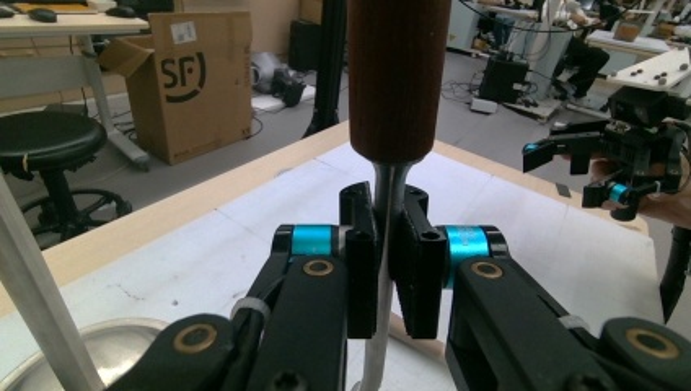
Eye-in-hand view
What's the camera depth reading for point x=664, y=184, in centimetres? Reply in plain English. The distance from the camera to point x=664, y=184 is 32.9 cm.
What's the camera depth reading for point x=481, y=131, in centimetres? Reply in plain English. The distance from the camera to point x=481, y=131 is 260.4 cm.
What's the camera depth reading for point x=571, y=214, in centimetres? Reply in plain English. The distance from the camera to point x=571, y=214 is 56.0 cm.
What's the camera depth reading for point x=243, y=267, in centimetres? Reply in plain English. The distance from the camera to point x=243, y=267 is 38.1 cm.
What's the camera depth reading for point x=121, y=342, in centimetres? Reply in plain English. The distance from the camera to point x=121, y=342 is 28.8 cm.
